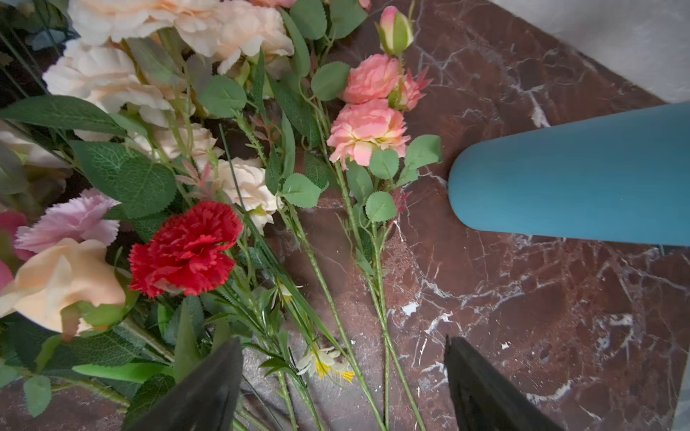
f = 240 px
Operator: If a divider were set up midway between the red carnation and the vase, which compartment would the vase end up in, from the camera's view: right or left?
Robot: Right
Operator: If the image were flipped only top to bottom, which side of the vase would the red carnation be on, right or left?
Robot: Left
Operator: To crop the vase out of the photo while keeping the red carnation, which edge should you trim from: top or bottom?
Robot: Top
